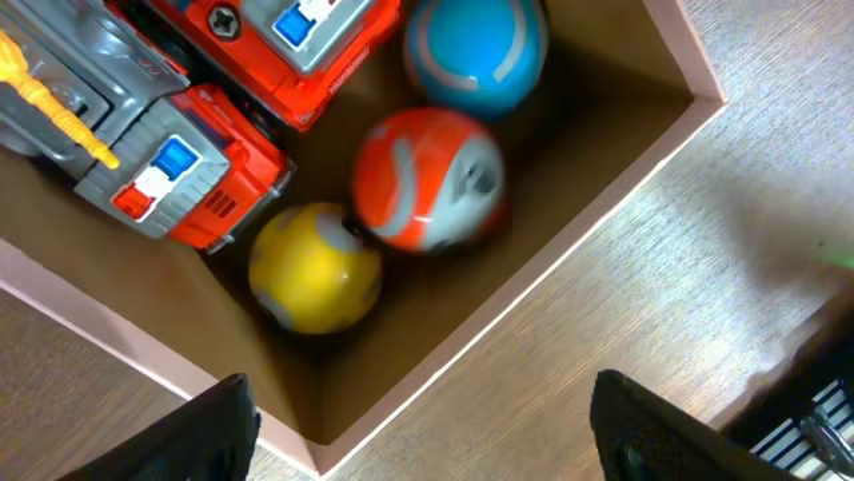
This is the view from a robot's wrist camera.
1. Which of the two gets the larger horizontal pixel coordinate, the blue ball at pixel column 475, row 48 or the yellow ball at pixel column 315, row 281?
the blue ball
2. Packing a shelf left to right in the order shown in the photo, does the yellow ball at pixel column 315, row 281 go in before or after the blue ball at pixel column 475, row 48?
before
